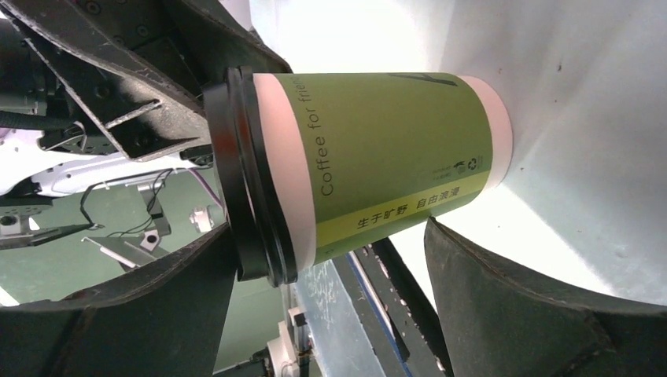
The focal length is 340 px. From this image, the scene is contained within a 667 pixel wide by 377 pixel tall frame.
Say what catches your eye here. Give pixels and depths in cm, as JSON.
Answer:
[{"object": "black lid", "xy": [252, 173], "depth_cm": 9.8}]

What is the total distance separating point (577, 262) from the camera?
5.09 inches

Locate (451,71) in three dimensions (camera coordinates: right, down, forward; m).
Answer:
(0.059, -0.060, 0.172)

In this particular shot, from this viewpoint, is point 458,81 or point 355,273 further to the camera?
point 355,273

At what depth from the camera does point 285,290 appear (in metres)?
0.900

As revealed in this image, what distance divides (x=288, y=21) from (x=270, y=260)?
392 mm

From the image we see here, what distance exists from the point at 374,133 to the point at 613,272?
9.7 centimetres

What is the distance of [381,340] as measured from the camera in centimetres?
34.0

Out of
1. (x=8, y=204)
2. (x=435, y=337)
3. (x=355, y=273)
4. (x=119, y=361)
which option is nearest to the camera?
(x=119, y=361)

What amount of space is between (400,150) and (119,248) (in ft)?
2.970

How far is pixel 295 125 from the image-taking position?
0.103 metres

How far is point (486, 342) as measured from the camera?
89 mm

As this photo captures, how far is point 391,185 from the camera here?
116 millimetres

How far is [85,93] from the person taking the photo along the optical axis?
0.551 feet

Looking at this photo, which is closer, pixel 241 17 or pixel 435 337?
pixel 435 337

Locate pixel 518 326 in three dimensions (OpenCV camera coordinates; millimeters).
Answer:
(40, 30, 74)

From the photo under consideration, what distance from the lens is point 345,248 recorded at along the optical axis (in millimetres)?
122

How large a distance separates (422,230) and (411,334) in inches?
4.08
